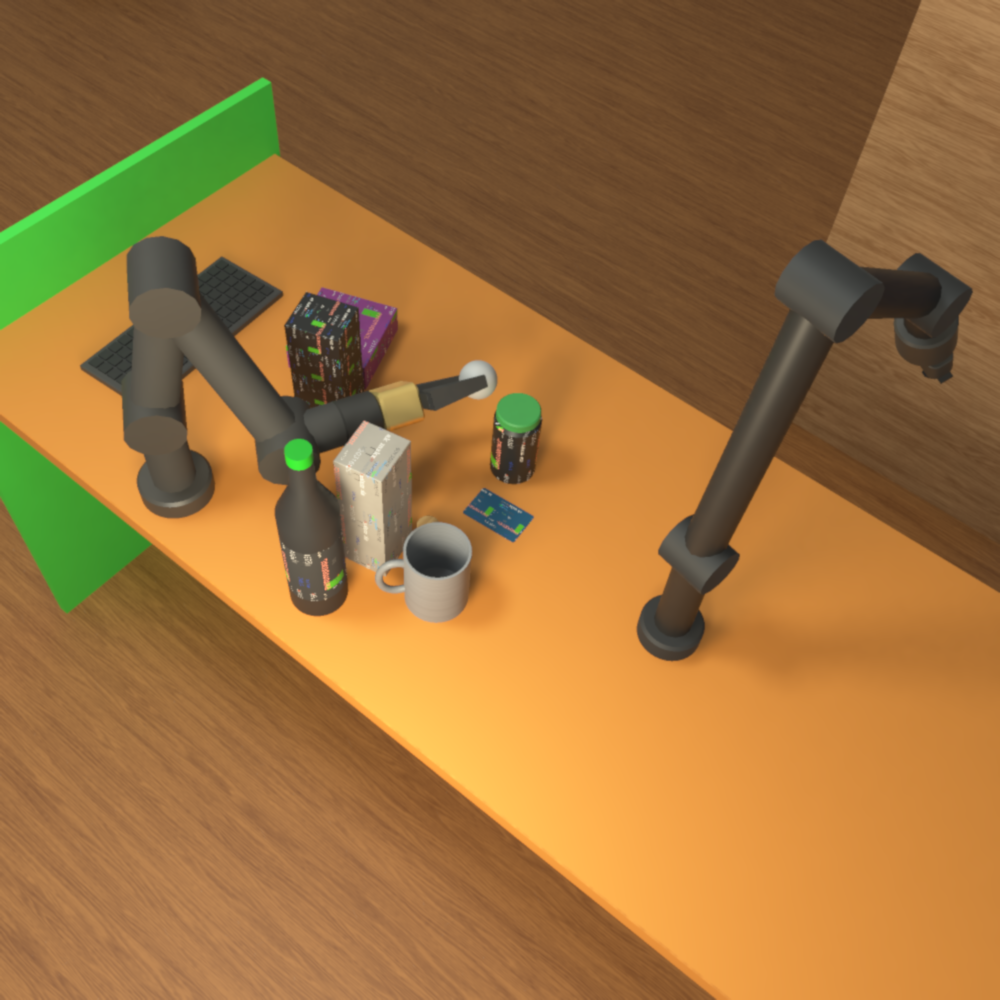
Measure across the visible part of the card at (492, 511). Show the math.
True size ≈ 8.3 cm
Edge pixels: (473, 500), (523, 529)
Apparent size = √((523 − 473)² + (529 − 500)²) = 58 px
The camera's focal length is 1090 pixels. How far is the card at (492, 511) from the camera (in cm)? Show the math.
Distance = focal length × true size / apparent size = 1090 × 8.3 / 58 = 156.0 cm
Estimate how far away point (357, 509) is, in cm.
134.9
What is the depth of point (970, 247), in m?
2.018
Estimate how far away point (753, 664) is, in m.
1.406
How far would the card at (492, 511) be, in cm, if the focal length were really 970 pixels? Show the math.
Distance = focal length × true size / apparent size = 970 × 8.3 / 58 = 138.8 cm
